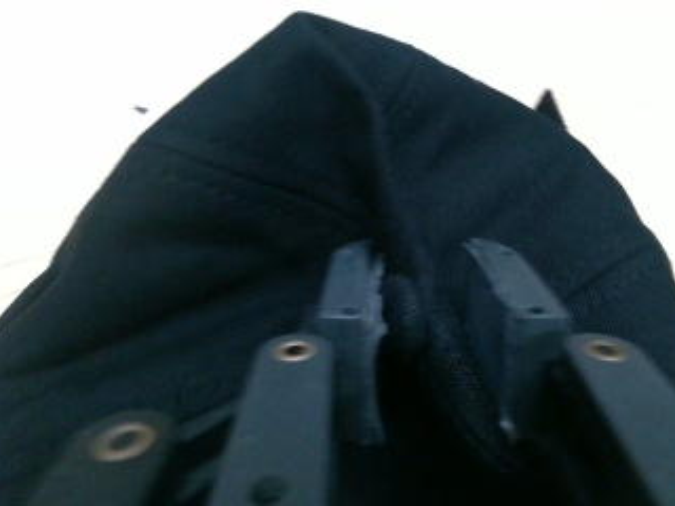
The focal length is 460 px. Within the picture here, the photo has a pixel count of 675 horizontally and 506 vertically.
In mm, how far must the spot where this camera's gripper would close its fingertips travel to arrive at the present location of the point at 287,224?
39

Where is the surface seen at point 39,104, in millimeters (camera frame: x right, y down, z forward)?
(-120, -60, 194)

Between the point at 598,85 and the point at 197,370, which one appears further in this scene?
the point at 598,85

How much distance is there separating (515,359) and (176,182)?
0.302 feet

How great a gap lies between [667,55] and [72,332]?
0.29 metres

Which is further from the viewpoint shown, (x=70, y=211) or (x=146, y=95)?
(x=146, y=95)

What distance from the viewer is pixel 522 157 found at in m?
0.14

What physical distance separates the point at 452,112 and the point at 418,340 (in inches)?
3.58

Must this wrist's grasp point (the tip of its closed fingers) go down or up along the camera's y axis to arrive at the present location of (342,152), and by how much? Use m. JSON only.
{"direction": "up", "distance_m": 0.037}

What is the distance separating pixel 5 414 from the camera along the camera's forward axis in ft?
0.33

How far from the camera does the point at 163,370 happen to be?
0.345ft

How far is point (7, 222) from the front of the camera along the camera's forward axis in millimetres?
168

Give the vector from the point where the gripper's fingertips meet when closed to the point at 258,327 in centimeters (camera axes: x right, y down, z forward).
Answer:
(-3.8, 1.1, 0.2)

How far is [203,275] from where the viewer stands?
0.12 meters

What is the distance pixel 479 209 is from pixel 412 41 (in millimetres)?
130

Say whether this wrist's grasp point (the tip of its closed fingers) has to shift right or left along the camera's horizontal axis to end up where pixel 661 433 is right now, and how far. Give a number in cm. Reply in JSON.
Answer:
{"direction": "right", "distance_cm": 1.8}

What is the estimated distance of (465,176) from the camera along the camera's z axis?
14.1cm

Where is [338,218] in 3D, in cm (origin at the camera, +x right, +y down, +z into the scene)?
(0.1, -1.0, 13.2)

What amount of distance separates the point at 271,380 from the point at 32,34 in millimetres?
226

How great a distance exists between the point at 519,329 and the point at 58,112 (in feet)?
0.65

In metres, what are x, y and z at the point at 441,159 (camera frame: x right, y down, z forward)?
(0.034, -0.030, 0.146)

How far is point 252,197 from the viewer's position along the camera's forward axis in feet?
0.41

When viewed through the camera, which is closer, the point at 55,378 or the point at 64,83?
the point at 55,378

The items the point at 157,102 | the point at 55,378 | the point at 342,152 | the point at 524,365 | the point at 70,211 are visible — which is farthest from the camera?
the point at 157,102

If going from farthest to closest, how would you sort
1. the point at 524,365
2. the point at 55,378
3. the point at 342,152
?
1. the point at 342,152
2. the point at 55,378
3. the point at 524,365

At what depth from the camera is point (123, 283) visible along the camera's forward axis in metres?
0.11

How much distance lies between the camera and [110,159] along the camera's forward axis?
0.18m
